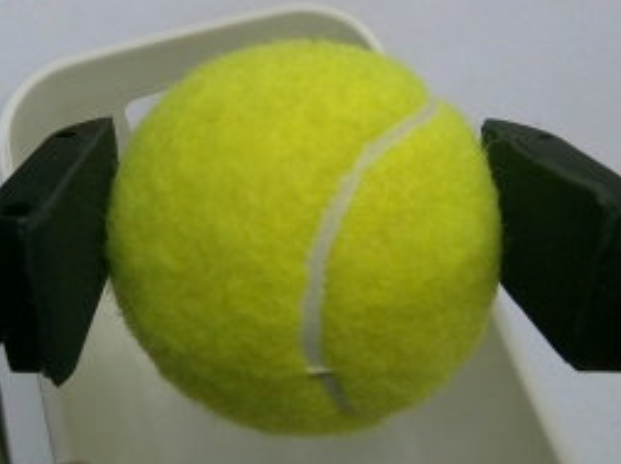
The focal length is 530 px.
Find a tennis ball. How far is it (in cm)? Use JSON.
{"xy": [303, 227], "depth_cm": 6.0}
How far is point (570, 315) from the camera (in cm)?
7.9
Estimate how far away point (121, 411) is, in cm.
18.7
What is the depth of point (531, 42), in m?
0.258
